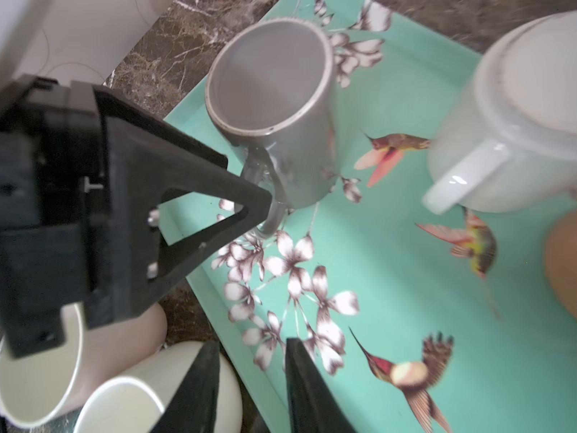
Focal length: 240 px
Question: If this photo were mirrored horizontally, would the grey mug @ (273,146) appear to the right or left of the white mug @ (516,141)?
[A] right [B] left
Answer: [A]

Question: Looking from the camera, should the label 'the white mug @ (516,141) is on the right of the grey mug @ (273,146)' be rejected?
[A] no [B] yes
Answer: [A]

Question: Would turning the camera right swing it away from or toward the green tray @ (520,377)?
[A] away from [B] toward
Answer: [B]

